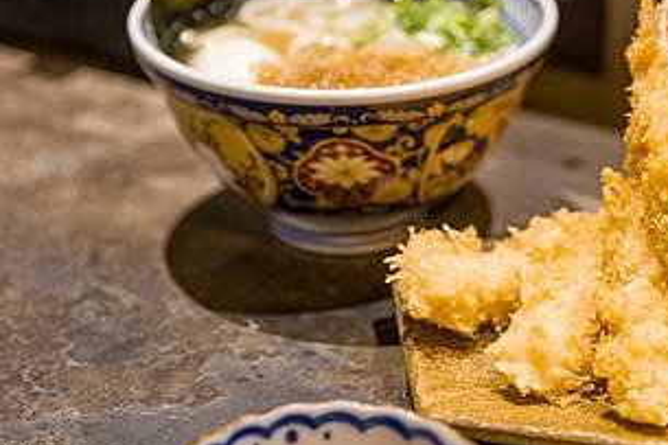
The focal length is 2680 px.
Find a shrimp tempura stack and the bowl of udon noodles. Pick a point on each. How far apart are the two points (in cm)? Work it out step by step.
Shrimp tempura stack: pixel (631, 261), depth ≈ 94.7 cm
Bowl of udon noodles: pixel (351, 86), depth ≈ 103.0 cm
Gap in the image plane ≈ 12.0 cm
Depth gap = 103.0 − 94.7 = 8.3 cm
Distance = √(gap in the image plane² + depth gap²) = √(12.0² + 8.3²) = 14.6 cm
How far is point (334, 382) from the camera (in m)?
0.978
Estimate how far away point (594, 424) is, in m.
0.905
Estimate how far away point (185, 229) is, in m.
1.095
